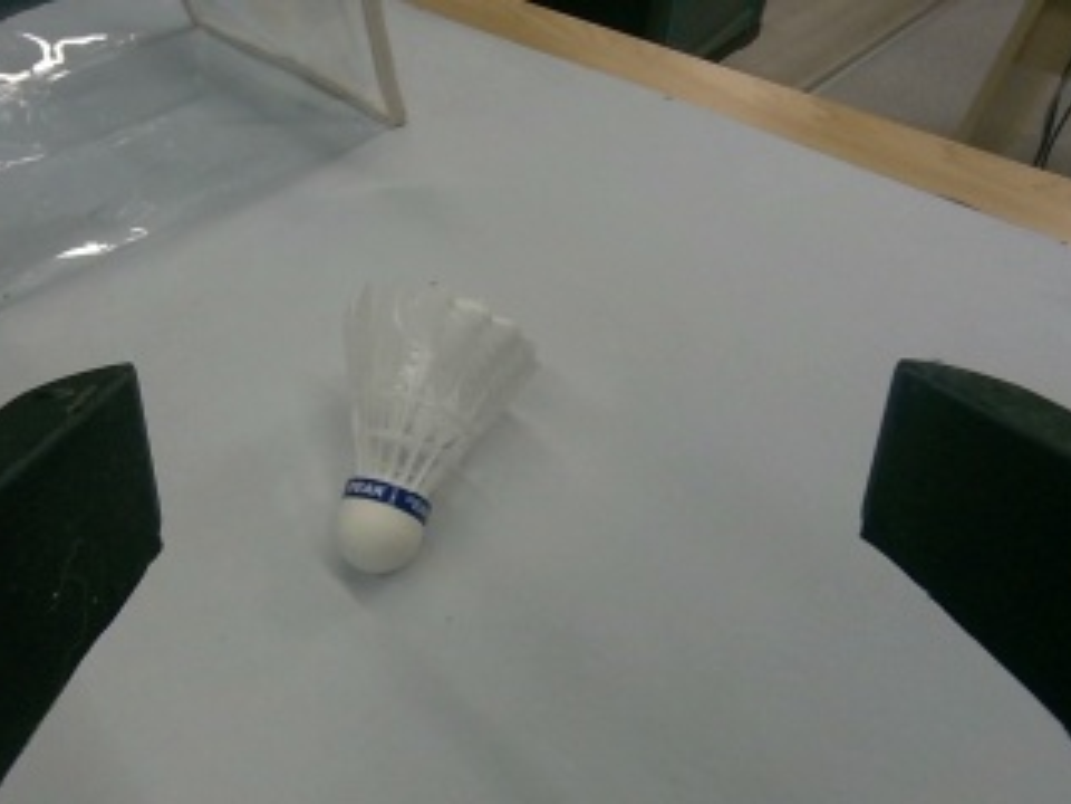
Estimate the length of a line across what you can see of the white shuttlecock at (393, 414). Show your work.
True size ≈ 6.9 cm
Edges: (339, 500), (467, 300)
Size in pixels = sqrt((467 - 339)^2 + (500 - 300)^2) = 237 px
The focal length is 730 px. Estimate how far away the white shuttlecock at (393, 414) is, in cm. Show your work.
Distance from the camera = focal length * true size / size in pixels = 730 * 6.9 / 237 = 21.3 cm
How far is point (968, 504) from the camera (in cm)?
7.8
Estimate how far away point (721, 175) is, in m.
0.352
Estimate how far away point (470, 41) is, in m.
0.460
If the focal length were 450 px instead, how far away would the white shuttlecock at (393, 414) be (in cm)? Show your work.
Distance from the camera = focal length * true size / size in pixels = 450 * 6.9 / 237 = 13.1 cm
